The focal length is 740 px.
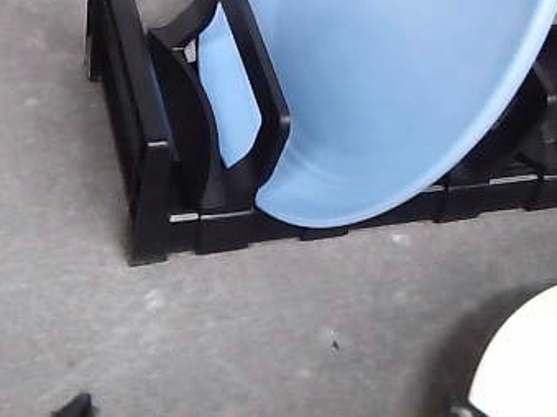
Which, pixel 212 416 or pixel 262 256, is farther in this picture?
pixel 262 256

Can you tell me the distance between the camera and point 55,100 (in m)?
0.363

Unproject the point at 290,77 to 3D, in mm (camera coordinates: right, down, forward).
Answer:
(5, -61, 348)

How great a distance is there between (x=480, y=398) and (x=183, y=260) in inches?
5.42

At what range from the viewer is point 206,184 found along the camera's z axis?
12.63 inches

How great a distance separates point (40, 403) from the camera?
27.8cm

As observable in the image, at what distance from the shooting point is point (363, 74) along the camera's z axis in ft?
1.025

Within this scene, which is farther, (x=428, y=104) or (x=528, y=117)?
(x=528, y=117)

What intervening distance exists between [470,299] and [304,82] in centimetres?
12.8

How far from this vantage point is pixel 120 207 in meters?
0.337

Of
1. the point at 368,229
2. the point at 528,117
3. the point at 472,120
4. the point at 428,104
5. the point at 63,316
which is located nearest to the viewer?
the point at 472,120

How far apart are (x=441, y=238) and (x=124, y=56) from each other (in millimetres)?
179

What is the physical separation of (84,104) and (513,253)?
225 millimetres

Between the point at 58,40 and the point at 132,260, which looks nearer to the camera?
the point at 132,260

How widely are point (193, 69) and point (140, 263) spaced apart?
10.1cm

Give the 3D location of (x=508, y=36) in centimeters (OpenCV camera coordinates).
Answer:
(7.3, -5.4, 24.0)

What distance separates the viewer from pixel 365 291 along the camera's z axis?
342mm

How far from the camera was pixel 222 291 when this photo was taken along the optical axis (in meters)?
0.324

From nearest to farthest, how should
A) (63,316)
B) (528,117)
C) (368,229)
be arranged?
(63,316)
(528,117)
(368,229)

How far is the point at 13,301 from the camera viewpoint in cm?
29.9

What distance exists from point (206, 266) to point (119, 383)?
66mm

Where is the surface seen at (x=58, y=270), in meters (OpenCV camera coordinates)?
(-0.092, 0.026, 0.311)

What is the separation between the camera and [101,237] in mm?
326
